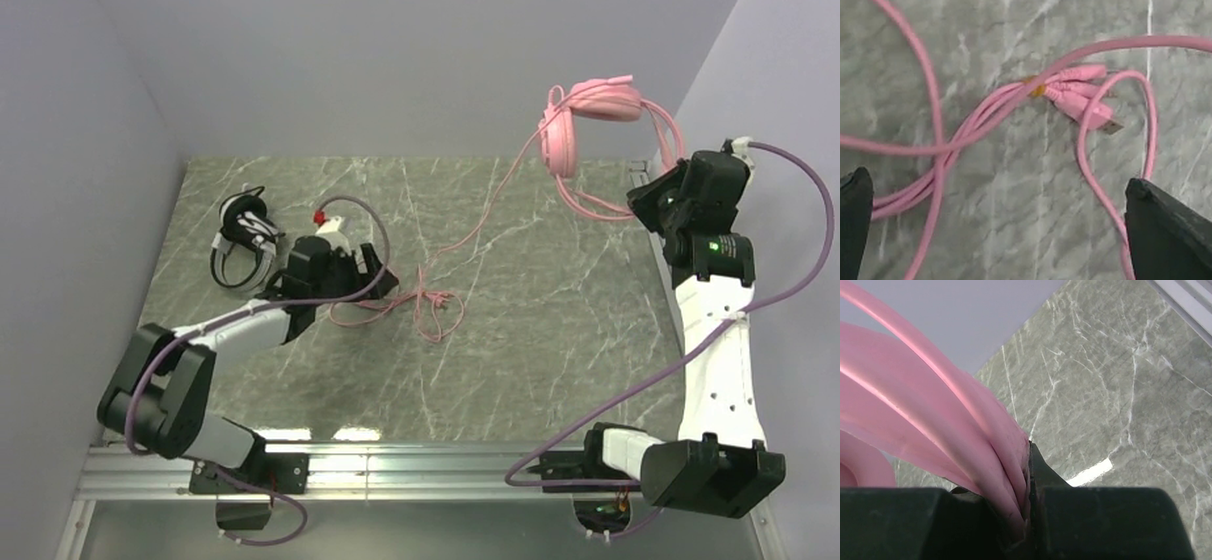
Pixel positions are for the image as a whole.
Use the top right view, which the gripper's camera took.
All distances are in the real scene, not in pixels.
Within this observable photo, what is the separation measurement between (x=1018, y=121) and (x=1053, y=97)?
22mm

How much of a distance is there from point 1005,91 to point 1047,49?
38 mm

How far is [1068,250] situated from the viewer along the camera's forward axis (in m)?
0.281

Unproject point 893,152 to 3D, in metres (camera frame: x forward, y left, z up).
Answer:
(0.229, 0.059, -0.005)

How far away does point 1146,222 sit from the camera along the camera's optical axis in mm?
128

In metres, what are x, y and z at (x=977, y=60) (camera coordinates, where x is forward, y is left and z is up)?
(0.255, 0.024, 0.040)

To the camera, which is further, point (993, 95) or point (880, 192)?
point (993, 95)

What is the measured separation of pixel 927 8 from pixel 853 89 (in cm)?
5.3

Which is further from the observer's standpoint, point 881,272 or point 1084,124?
point 1084,124

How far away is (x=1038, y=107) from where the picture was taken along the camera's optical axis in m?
0.274

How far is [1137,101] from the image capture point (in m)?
0.316

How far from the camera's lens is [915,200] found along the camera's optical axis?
0.757 feet

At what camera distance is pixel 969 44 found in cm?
25.3

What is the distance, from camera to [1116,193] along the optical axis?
302mm

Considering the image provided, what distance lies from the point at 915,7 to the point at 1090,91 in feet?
0.339

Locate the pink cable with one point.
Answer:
(981, 123)

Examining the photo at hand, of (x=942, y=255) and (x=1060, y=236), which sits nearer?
(x=942, y=255)

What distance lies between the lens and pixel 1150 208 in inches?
4.90
